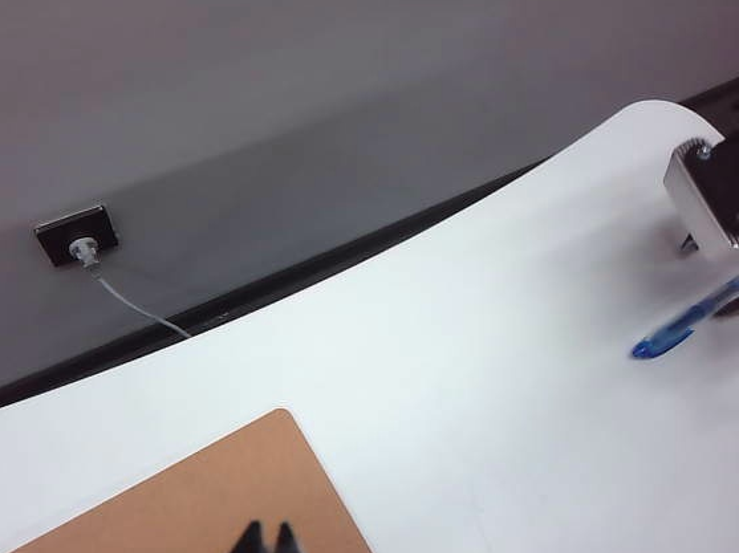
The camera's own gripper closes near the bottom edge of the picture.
(1) Euclidean distance, fingertips → the notebook (inches)? Reply in plain English.
Solution: Distance is 10.6 inches.
